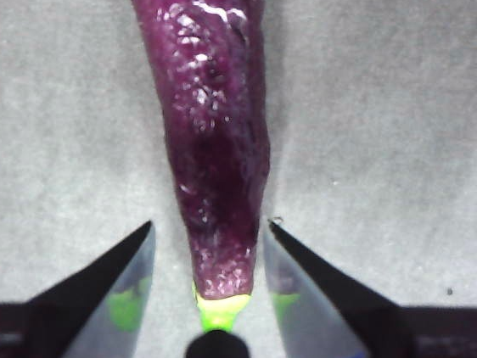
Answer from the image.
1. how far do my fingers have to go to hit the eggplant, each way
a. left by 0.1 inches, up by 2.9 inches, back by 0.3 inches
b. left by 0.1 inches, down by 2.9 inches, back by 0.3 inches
a. left by 0.1 inches, up by 2.9 inches, back by 0.3 inches
